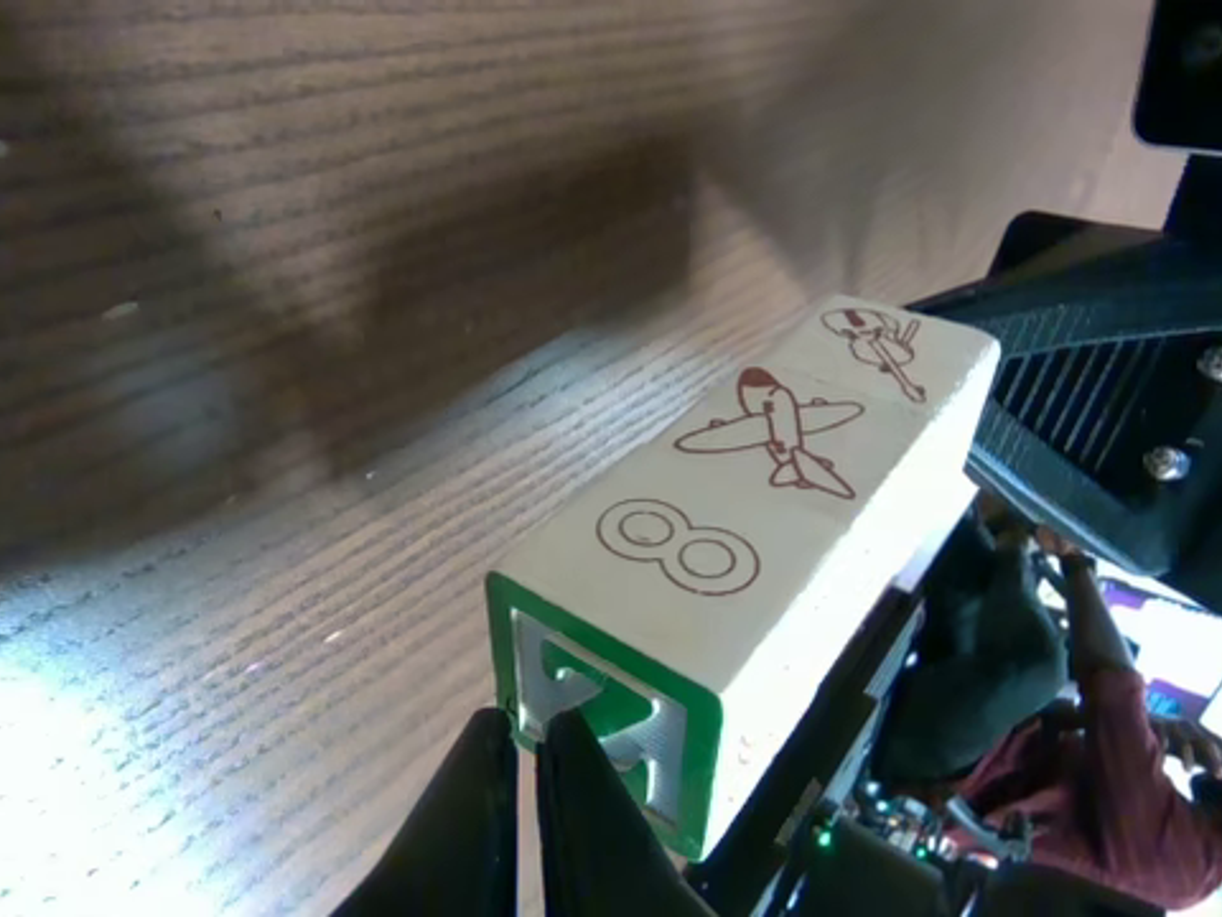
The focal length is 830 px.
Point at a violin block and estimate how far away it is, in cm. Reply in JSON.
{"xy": [681, 599], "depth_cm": 9.1}
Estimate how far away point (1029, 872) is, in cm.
35.3
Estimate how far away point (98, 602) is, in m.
0.09
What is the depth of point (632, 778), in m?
0.09
